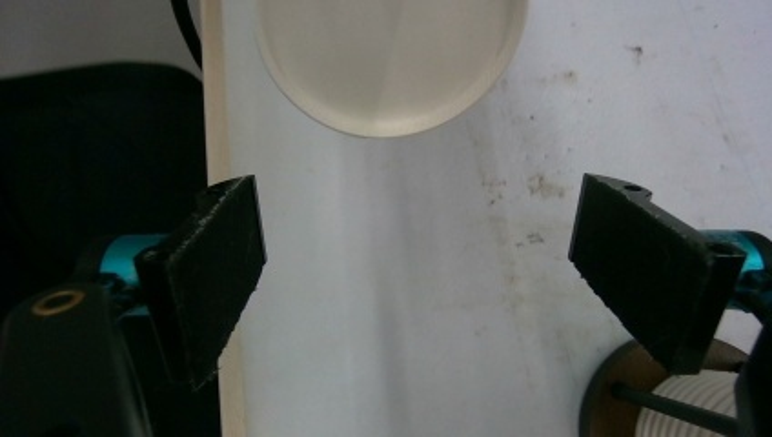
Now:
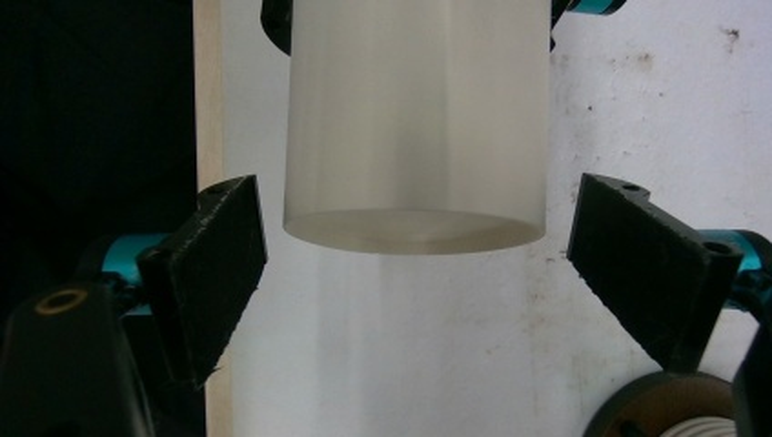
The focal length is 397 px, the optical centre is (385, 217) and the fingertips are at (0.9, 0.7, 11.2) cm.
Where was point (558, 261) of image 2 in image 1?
[527, 245]
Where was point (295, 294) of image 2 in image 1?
[297, 293]
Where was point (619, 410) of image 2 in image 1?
[607, 373]
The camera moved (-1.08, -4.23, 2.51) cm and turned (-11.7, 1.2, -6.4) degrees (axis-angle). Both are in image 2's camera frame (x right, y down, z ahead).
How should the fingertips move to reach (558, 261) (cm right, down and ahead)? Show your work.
Same point in image 1: (527, 245)
Lens distortion: small
Without the rotation = (527, 245) rotated by (11.7, -1.2, 6.4) degrees = (519, 179)
Parallax in y = 179 - 261 = -82 px
Pixels from centre = 179 - 217 = -38 px
Depth = (focal length · move down - pixels from centre · move ahead) / parallax = (397 · (-4.23) - (-38) · 2.51) / (-82) = (-1679.31 - (-95.38)) / (-82) = -1583.93 / (-82) = 19.3 cm
Right of the camera = (x - centre x) · depth / focal length = (558 - 385) · 19.3 / 397 = 8.4 cm
Down from the camera = (y - centre y) · depth / focal length = (261 - 217) · 19.3 / 397 = 2.1 cm
From the fingertips = (right, down, depth) - fingertips = (8.4, 2.1, 19.3) - (0.9, 0.7, 11.2) = (7.5, 1.4, 8.1) cm
Between the fingers? no
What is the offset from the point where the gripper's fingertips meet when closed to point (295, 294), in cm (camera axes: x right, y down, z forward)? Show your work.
Same point in image 1: (297, 293)
Lens distortion: small
Without the rotation = (297, 293) rotated by (11.7, -1.2, 6.4) degrees = (286, 201)
Parallax in y = 201 - 294 = -93 px
Pixels from centre = 201 - 217 = -16 px
Depth = (focal length · move down - pixels from centre · move ahead) / parallax = (397 · (-4.23) - (-16) · 2.51) / (-93) = (-1679.31 - (-40.16)) / (-93) = -1639.15 / (-93) = 17.6 cm
Right of the camera = (x - centre x) · depth / focal length = (295 - 385) · 17.6 / 397 = -4.0 cm
Down from the camera = (y - centre y) · depth / focal length = (294 - 217) · 17.6 / 397 = 3.4 cm
From the fingertips = (right, down, depth) - fingertips = (-4.0, 3.4, 17.6) - (0.9, 0.7, 11.2) = (-4.9, 2.7, 6.4) cm
Between the fingers? no
